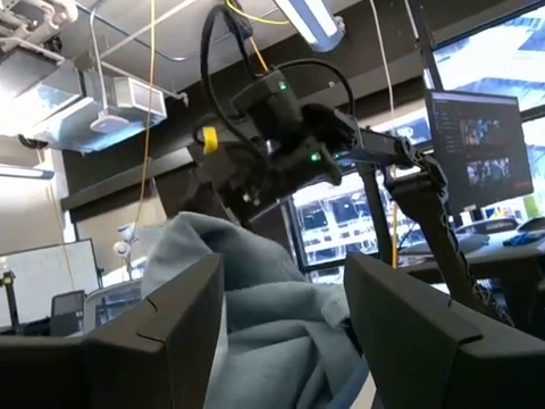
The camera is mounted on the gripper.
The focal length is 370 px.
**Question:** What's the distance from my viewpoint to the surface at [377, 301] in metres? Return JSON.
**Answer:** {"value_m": 0.08}

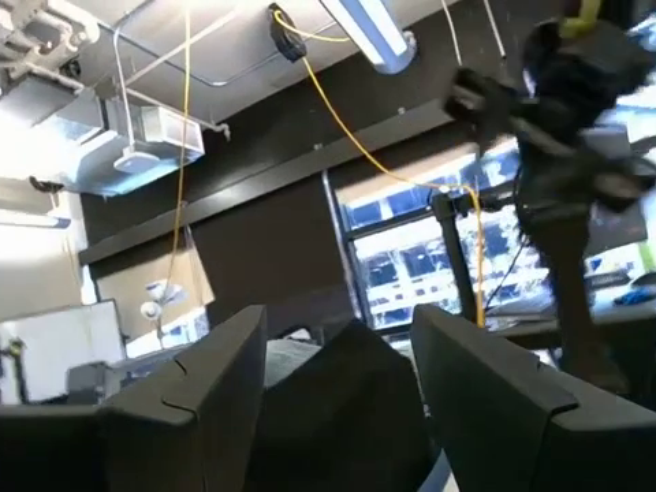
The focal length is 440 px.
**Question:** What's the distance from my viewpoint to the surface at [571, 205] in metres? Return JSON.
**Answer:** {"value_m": 0.38}

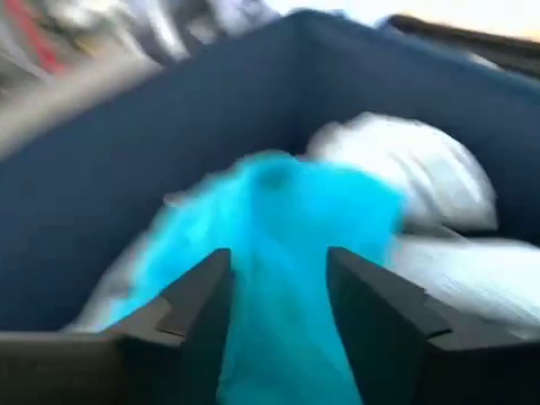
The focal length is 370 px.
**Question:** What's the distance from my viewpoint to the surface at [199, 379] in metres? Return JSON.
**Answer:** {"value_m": 0.07}

